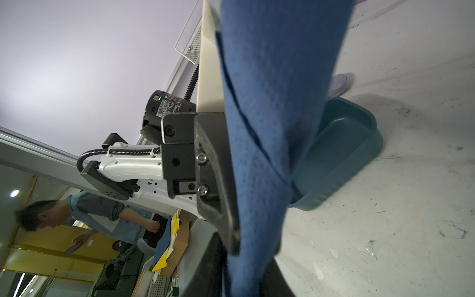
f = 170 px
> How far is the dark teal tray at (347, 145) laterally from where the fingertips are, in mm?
right by 255 mm
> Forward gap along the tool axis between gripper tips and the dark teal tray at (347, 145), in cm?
roughly 26.5 cm
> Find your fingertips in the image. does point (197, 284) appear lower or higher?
lower
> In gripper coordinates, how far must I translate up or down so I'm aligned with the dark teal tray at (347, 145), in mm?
down by 84 mm
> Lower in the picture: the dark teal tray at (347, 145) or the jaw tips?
the jaw tips
